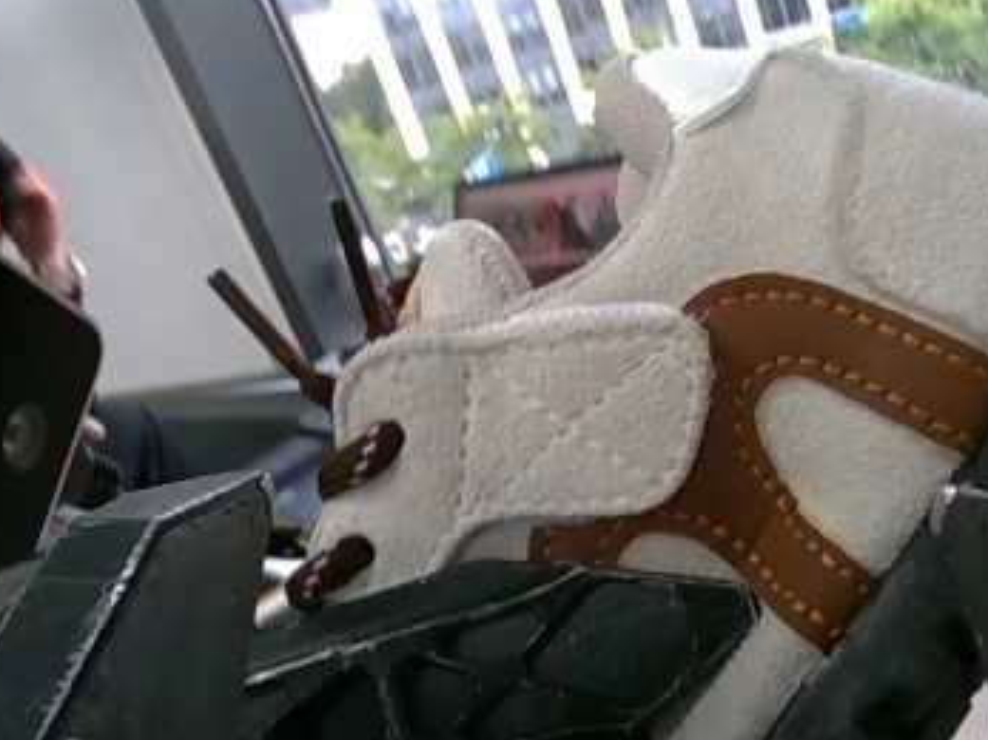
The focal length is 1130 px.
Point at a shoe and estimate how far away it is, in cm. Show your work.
Location: (750, 397)
Opposite edges: (389, 334), (964, 630)
Span in pixels = √((964 − 389)² + (630 − 334)²) = 647 px
Real span ≈ 6.6 cm
Depth = focal length × real span / span in pixels = 1130 × 6.6 / 647 = 11.5 cm
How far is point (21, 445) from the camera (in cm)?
14.3
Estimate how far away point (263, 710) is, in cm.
11.1
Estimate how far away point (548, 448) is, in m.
0.12
